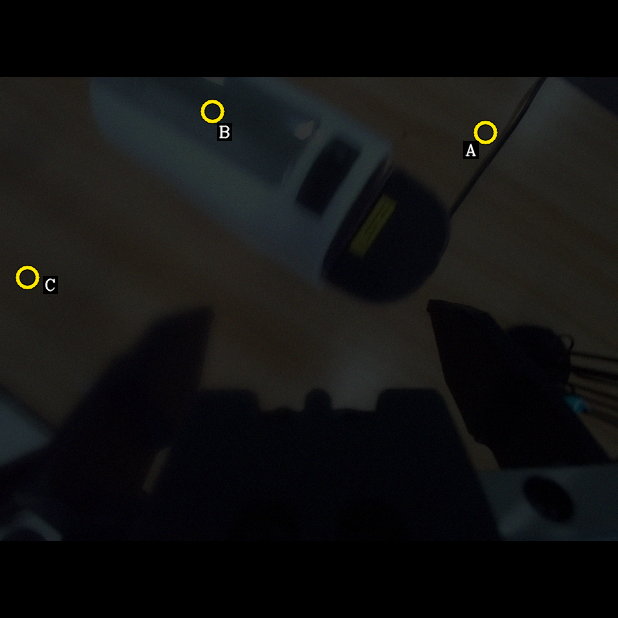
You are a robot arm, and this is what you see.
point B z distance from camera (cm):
16.8
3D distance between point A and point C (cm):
67.0
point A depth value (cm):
37.1
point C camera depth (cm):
40.8
